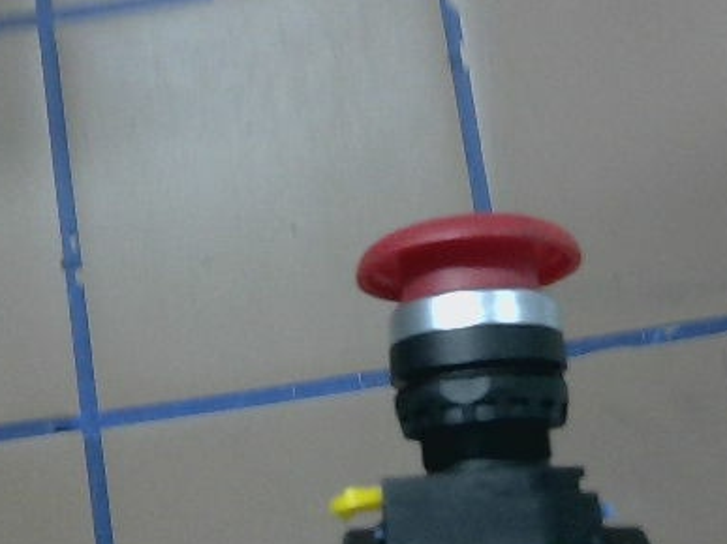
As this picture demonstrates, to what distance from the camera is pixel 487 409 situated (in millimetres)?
142

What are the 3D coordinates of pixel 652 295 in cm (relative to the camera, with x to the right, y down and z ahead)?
(16.3, 1.3, 48.3)

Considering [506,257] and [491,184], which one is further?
[491,184]

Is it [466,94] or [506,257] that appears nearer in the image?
[506,257]

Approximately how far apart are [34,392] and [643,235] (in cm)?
35.7

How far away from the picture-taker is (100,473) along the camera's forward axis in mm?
502

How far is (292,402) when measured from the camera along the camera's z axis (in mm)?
496

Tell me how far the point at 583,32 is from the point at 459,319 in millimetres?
408

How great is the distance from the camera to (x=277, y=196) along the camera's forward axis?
1.673ft

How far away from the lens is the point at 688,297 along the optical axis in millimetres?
481

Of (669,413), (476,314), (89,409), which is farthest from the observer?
(89,409)

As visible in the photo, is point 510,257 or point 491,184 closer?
point 510,257

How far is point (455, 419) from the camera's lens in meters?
0.144

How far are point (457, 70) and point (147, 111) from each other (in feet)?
0.601

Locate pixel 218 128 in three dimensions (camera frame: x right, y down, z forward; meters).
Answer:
(-0.084, -0.084, 0.518)

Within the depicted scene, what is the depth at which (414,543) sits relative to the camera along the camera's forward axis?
0.449 ft

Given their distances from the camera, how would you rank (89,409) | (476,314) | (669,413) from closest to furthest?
(476,314), (669,413), (89,409)

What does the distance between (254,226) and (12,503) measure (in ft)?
0.674

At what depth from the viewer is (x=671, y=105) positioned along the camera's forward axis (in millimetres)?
494

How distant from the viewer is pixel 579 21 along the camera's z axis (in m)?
0.505

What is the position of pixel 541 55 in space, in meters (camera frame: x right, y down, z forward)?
(0.104, -0.127, 0.505)

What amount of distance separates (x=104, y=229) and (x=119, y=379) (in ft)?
0.285

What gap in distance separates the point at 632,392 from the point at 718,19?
0.735ft
